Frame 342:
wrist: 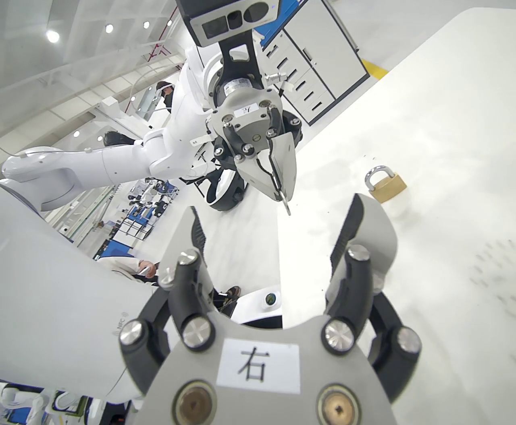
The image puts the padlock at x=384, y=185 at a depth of 26.9cm.
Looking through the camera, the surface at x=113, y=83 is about 454.9cm away.
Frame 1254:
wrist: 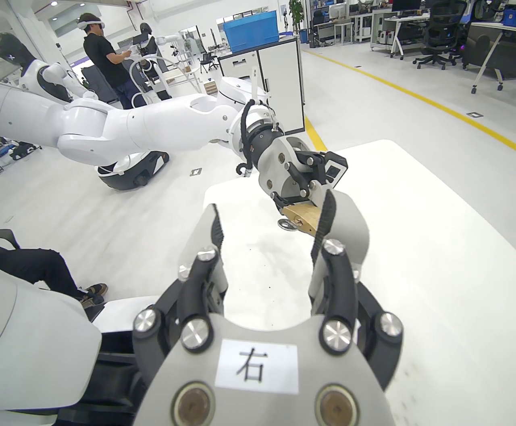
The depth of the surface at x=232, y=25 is 173.3cm.
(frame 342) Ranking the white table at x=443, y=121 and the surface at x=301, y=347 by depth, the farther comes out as the white table at x=443, y=121.
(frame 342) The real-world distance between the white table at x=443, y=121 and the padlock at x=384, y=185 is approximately 14.2cm.
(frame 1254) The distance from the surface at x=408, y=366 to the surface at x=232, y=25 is 250.1cm.
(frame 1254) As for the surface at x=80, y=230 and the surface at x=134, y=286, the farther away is the surface at x=80, y=230.
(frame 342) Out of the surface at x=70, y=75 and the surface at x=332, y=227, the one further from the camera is the surface at x=70, y=75.
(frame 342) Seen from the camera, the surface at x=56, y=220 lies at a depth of 386.7cm.
